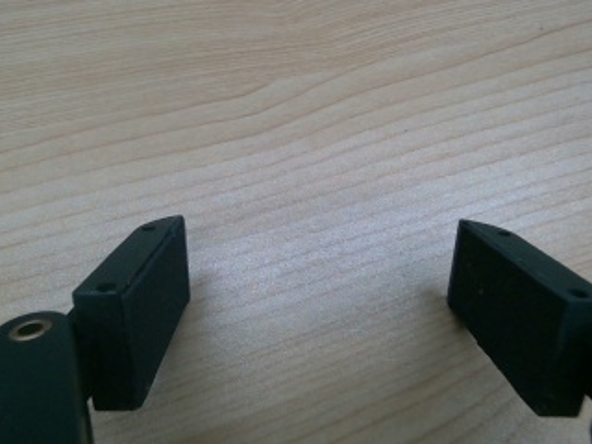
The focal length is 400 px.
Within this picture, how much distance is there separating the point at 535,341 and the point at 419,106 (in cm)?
9.5

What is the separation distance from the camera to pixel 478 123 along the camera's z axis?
140 millimetres

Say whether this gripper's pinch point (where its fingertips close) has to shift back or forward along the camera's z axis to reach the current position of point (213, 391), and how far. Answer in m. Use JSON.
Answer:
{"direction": "back", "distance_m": 0.018}

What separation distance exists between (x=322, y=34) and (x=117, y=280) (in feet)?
0.437

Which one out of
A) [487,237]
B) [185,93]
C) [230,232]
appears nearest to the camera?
[487,237]

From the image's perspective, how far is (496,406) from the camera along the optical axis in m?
0.097

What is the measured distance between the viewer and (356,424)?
0.305 ft

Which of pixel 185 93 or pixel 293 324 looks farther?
pixel 185 93

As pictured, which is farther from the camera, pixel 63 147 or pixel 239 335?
pixel 63 147

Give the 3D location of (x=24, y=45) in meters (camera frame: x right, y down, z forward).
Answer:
(-0.104, -0.068, 0.148)

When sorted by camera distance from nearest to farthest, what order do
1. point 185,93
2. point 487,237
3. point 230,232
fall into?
point 487,237
point 230,232
point 185,93

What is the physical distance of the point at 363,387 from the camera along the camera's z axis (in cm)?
9.7

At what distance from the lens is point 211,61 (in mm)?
148

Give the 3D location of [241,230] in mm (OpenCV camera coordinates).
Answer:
(-16, 2, 116)

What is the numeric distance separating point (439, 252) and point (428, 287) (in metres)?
0.012

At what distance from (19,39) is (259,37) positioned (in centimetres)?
9.3

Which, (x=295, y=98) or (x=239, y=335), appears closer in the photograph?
(x=239, y=335)

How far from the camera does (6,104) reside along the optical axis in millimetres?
133

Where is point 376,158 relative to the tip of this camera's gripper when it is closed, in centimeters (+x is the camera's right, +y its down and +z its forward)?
(2.0, -2.7, 1.8)

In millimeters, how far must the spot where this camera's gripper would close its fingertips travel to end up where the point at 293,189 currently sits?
21

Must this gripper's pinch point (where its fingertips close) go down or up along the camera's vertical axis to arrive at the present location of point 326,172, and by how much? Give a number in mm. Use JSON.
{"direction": "up", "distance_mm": 22}

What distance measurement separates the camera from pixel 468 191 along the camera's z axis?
0.126 meters

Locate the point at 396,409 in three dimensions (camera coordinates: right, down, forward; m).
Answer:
(0.024, 0.044, 0.095)

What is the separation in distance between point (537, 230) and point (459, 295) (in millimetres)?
47

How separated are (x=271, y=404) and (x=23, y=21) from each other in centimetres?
17.1

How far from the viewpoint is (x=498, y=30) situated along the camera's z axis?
0.541 ft

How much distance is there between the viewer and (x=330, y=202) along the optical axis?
0.400ft
